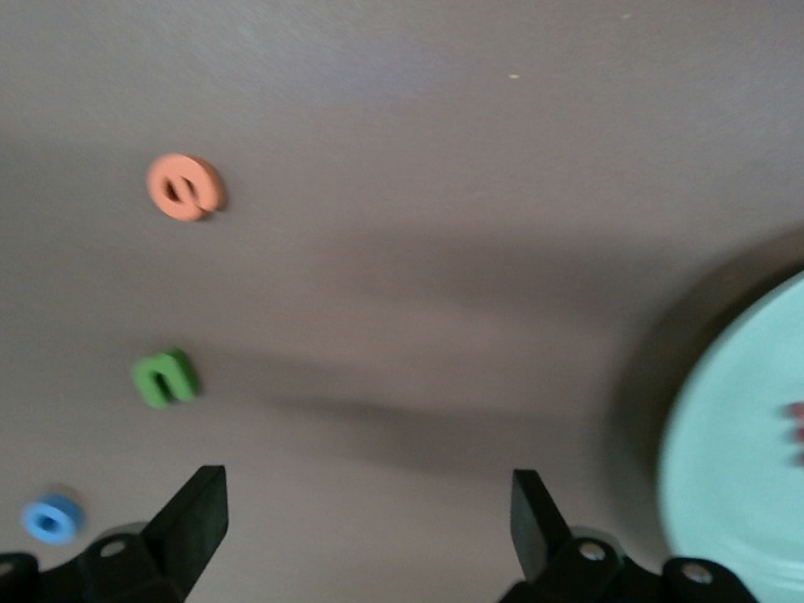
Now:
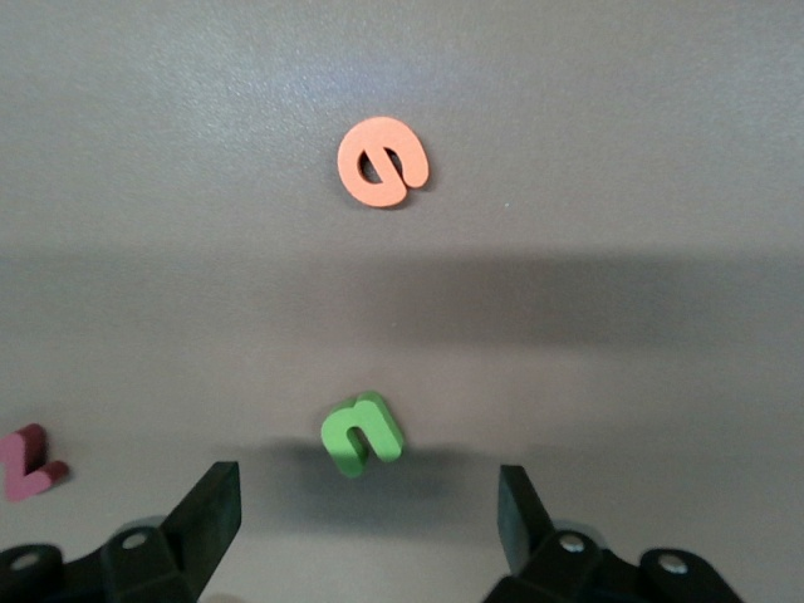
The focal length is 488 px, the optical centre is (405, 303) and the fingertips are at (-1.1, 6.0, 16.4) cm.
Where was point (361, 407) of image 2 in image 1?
[164, 360]
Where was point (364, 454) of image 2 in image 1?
[166, 392]
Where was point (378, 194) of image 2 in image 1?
[179, 210]
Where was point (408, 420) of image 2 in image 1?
[203, 372]
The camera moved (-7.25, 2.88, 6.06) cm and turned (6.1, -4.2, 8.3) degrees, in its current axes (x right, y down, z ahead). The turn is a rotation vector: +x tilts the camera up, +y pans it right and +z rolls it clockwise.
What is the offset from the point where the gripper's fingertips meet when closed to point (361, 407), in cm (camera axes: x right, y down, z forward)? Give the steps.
Match in image 1: (164, 360)
Lens distortion: small
Without the rotation = (164, 360) rotated by (-6.1, 4.2, -8.3) degrees = (216, 442)
Shift in x = 216 − 361 = -145 px
Pixels from centre = 216 − 405 = -189 px
Depth = (focal length × move right − pixels from centre × move ahead) / shift = (488 × (-7.25) − (-189) × 6.06) / (-145) = (-3538 − (-1145.34)) / (-145) = -2392.66 / (-145) = 16.5 cm
Right of the camera = (x − centre x) × depth / focal length = (361 − 405) × 16.5 / 488 = -1.5 cm
Down from the camera = (y − centre y) × depth / focal length = (407 − 303) × 16.5 / 488 = 3.5 cm
From the fingertips = (right, down, depth) − fingertips = (-1.5, 3.5, 16.5) − (-1.1, 6.0, 16.4) = (-0.4, -2.5, 0.1) cm
Is that point where the fingertips would close? no
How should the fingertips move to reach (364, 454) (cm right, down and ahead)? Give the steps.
Match in image 1: (166, 392)
Lens distortion: small
Without the rotation = (166, 392) rotated by (-6.1, 4.2, -8.3) degrees = (222, 474)
Shift in x = 222 − 364 = -142 px
Pixels from centre = 222 − 405 = -183 px
Depth = (focal length × move right − pixels from centre × move ahead) / shift = (488 × (-7.25) − (-183) × 6.06) / (-142) = (-3538 − (-1108.98)) / (-142) = -2429.02 / (-142) = 17.1 cm
Right of the camera = (x − centre x) × depth / focal length = (364 − 405) × 17.1 / 488 = -1.4 cm
Down from the camera = (y − centre y) × depth / focal length = (454 − 303) × 17.1 / 488 = 5.3 cm
From the fingertips = (right, down, depth) − fingertips = (-1.4, 5.3, 17.1) − (-1.1, 6.0, 16.4) = (-0.3, -0.7, 0.7) cm
Is that point where the fingertips would close? maybe
